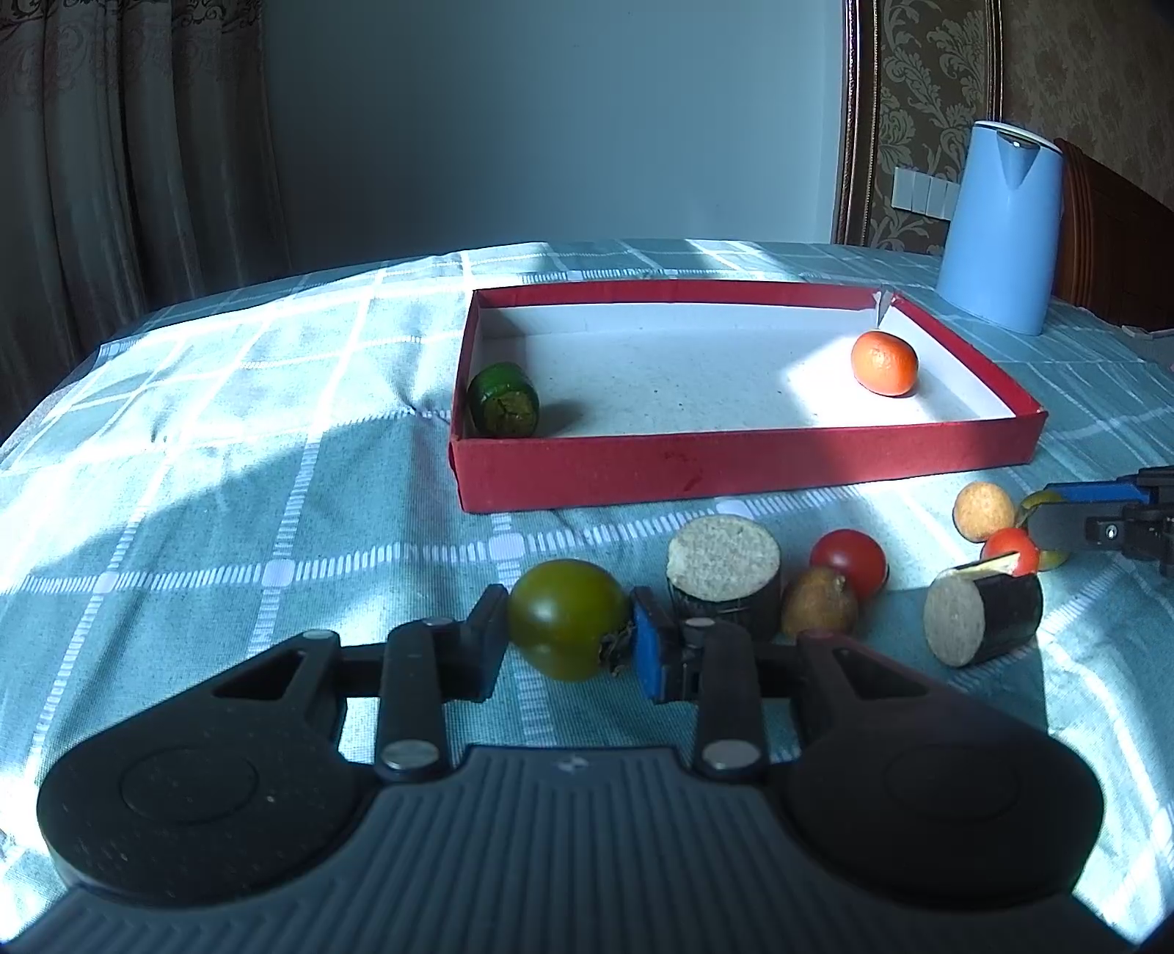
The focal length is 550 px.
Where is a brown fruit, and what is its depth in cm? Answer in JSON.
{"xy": [819, 602], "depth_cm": 14.4}
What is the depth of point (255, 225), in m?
0.994
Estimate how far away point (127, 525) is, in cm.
19.6
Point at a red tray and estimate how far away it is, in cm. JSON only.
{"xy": [734, 470], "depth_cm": 20.8}
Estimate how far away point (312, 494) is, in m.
0.220
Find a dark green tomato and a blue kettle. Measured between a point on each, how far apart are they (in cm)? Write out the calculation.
Dark green tomato: at (569, 621), depth: about 13.2 cm
Blue kettle: at (1001, 227), depth: about 41.0 cm
Gap across the image: about 54.6 cm
Depth gap = 41.0 - 13.2 = 27.8 cm
Total distance = sqrt(gap across the image^2 + depth gap^2) = sqrt(54.6^2 + 27.8^2) = 61.3 cm
